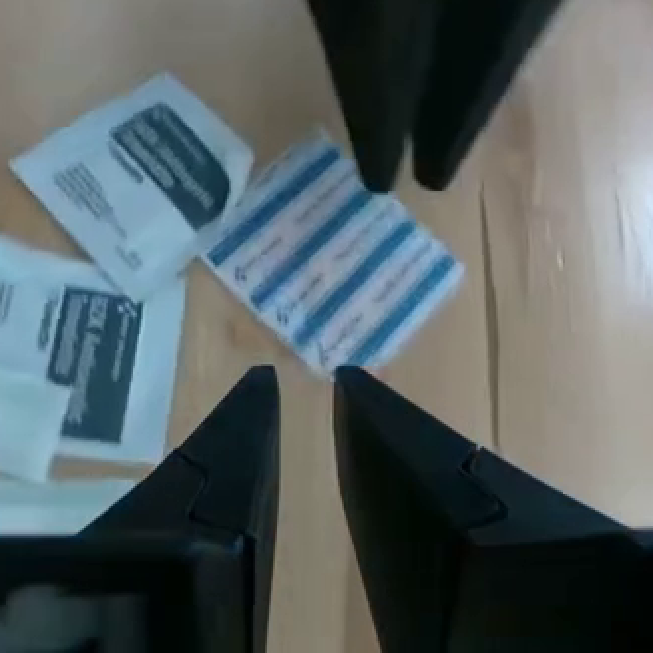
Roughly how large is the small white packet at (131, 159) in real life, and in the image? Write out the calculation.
True size ≈ 4.7 cm
Endpoints: (89, 113), (201, 237)
Size in the image = sqrt((201 - 89)^2 + (237 - 113)^2) = 167 px
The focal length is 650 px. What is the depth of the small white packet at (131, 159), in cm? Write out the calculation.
Distance = focal length * true size / size in the image = 650 * 4.7 / 167 = 18.3 cm
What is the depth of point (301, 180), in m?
0.193
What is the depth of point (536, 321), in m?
0.200
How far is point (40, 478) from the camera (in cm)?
14.7
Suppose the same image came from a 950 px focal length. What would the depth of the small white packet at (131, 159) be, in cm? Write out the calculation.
Distance = focal length * true size / size in the image = 950 * 4.7 / 167 = 26.7 cm
